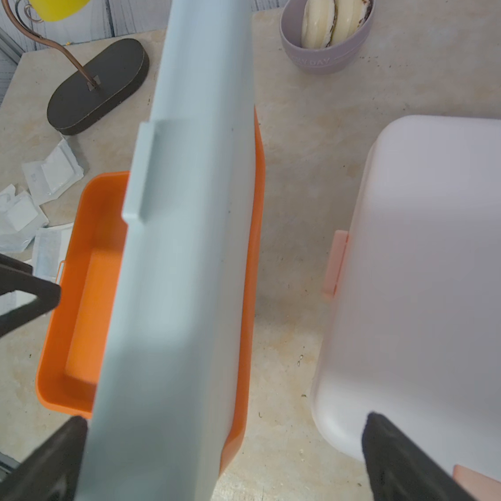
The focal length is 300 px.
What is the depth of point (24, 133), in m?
0.598
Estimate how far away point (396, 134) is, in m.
0.200
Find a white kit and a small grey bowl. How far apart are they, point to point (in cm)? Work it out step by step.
White kit: pixel (475, 268), depth ≈ 16.3 cm
Small grey bowl: pixel (318, 60), depth ≈ 37.3 cm
Gap in the image plane ≈ 23.0 cm
Depth gap = 37.3 - 16.3 = 21.0 cm
Distance = √(gap in the image plane² + depth gap²) = √(23.0² + 21.0²) = 31.1 cm
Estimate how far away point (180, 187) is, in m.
0.095
